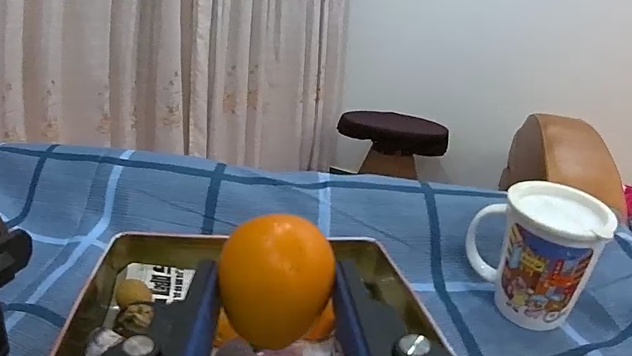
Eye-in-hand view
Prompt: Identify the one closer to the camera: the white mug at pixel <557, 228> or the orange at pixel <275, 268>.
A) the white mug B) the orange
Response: B) the orange

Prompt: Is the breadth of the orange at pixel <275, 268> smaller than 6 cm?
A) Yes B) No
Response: A) Yes

